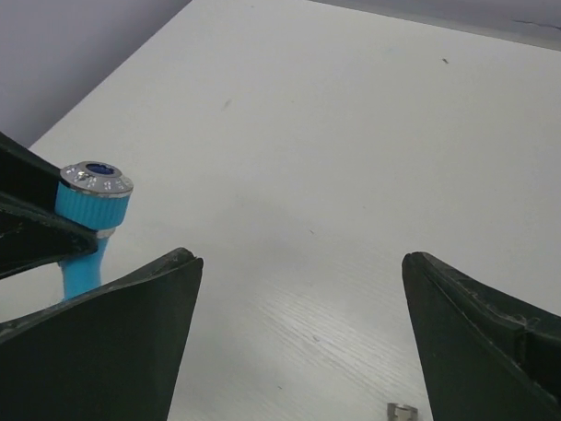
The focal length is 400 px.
Which is nearest the camera out of the spot at pixel x=146, y=129 and the spot at pixel x=314, y=371?
spot at pixel x=314, y=371
depth from camera for the spot at pixel x=193, y=247
Report lengths in cm. Number only.
49.2
closer one? the spot at pixel x=234, y=34 / the spot at pixel x=57, y=343
spot at pixel x=57, y=343
At what distance from the camera does the spot at pixel x=123, y=109 appear, in cm? Number only.
67.3
What's the spatial distance between the spot at pixel x=314, y=371 and the spot at pixel x=234, y=34, in cm? Number only.
58.7
